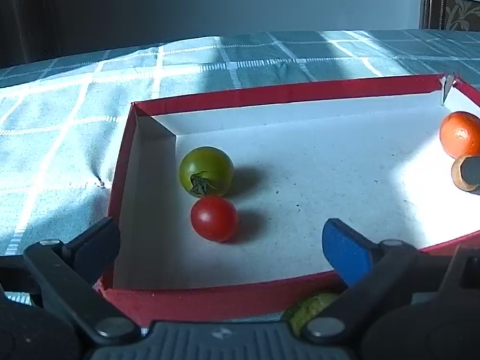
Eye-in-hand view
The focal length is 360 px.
to get centred horizontally in the frame, the orange mandarin needs to go left.
The way the red cherry tomato located at 213,219 must go, vertically in the frame, to land at the shallow red-rimmed tray located at 278,93 is up.
The orange mandarin lies, in relation to the shallow red-rimmed tray located at 278,93, on the right side of it in the image.
the red cherry tomato located at 213,219 is the destination; in depth from the camera, the shallow red-rimmed tray located at 278,93 goes closer
The horizontal direction the red cherry tomato located at 213,219 must move in the image to reach the orange mandarin is right.
In image terms, the vertical direction the shallow red-rimmed tray located at 278,93 must move to reach the green tomato located at 207,171 is down.
In this photo, the way the shallow red-rimmed tray located at 278,93 must go, left or right, to reach the small brown round fruit located at 458,171 is right.
the on-screen vertical direction for getting the shallow red-rimmed tray located at 278,93 to the small brown round fruit located at 458,171 is down
